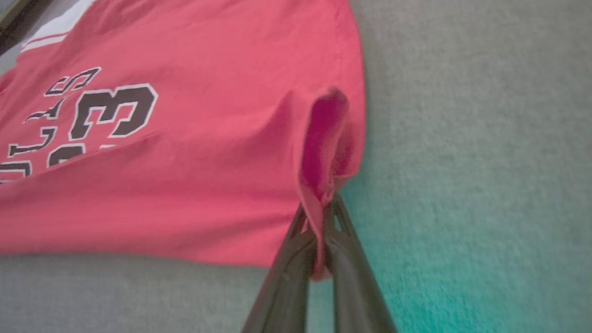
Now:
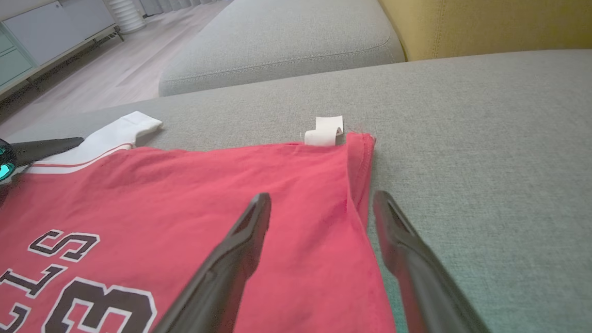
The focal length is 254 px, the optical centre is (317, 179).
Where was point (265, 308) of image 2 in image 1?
[247, 68]
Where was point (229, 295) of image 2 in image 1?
on the gripper
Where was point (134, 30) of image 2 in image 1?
out of view
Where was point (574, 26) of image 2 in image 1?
out of view
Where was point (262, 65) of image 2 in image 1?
out of view
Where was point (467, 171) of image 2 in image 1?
out of view
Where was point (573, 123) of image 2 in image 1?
out of view
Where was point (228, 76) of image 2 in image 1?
out of view
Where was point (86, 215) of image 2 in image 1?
[86, 58]
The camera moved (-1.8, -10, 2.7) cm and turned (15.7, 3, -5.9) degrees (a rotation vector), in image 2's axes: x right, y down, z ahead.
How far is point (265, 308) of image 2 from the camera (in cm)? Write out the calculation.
Match in image 1: (247, 68)
Lens distortion: small
Without the rotation = (247, 68) rotated by (-15.7, -3, 5.9) degrees = (246, 136)
Parallax in y = 136 - 308 = -172 px
Pixels from centre = 136 - 179 = -43 px
Depth = (focal length * move down - pixels from centre * move ahead) / parallax = (254 * (-10) - (-43) * 2.7) / (-172) = (-2540 - (-116.1)) / (-172) = -2423.9 / (-172) = 14.1 cm
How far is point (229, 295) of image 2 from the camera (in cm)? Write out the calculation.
Match in image 1: it moves with the camera, so can't triangulate
Depth by eye ≈ 7.0 cm
